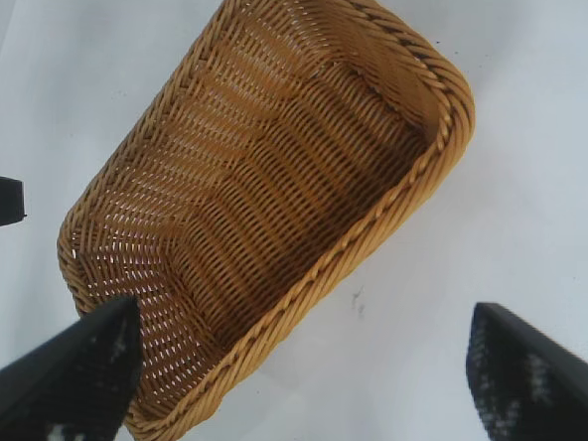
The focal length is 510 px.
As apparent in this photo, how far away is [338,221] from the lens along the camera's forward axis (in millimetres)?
345

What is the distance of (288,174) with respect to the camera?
0.372 m

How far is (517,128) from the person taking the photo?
11.65 inches

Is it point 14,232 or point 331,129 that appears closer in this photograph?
point 331,129

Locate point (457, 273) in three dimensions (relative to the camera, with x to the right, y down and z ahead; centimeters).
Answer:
(9.7, 3.2, 30.3)

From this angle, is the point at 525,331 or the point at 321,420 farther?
the point at 321,420

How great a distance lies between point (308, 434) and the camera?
1.120 ft

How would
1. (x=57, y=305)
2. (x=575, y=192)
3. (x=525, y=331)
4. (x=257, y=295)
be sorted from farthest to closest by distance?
(x=57, y=305)
(x=257, y=295)
(x=575, y=192)
(x=525, y=331)

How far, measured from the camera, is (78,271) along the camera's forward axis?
360mm

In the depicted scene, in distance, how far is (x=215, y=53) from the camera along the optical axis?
0.330 m

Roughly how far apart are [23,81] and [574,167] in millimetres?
585

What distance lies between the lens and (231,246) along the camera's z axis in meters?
0.392

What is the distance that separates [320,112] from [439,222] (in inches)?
4.64

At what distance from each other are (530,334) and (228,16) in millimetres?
278

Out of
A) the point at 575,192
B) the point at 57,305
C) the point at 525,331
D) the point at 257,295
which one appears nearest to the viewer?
the point at 525,331

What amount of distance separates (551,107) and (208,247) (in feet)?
0.850

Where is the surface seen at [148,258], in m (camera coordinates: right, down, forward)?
(-0.115, 0.030, 0.407)

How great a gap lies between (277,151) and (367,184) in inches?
3.15

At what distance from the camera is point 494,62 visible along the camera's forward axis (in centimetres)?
30.9

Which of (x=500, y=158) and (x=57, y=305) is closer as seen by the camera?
(x=500, y=158)

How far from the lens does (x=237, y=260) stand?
0.388 meters

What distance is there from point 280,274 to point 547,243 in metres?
0.174

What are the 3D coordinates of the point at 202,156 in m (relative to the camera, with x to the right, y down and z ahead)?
(-0.069, -0.048, 0.382)
